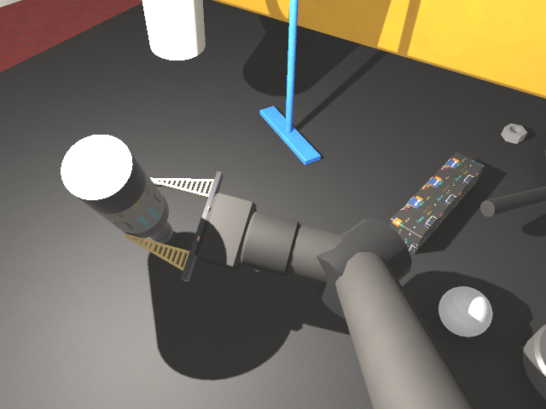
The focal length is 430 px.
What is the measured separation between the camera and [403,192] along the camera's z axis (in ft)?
2.184

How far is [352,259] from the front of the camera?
0.411 m

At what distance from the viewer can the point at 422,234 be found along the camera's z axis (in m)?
0.563

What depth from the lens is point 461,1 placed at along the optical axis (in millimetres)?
926

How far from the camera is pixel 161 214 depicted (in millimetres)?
463

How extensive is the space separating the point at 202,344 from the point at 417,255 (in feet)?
1.010

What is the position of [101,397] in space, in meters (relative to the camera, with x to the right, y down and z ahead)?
(-0.184, 0.208, 0.458)

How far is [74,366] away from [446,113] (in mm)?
729

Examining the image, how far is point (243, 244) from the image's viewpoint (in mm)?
432

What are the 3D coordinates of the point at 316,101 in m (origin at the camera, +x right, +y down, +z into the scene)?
(0.083, -0.199, 0.829)

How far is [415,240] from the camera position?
0.570 metres

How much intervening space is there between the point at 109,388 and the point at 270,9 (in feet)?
3.508

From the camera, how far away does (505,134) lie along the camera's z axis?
75.0cm

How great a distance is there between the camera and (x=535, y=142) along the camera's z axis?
749 millimetres

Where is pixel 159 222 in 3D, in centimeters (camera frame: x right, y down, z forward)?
(-12.5, 2.0, 47.0)
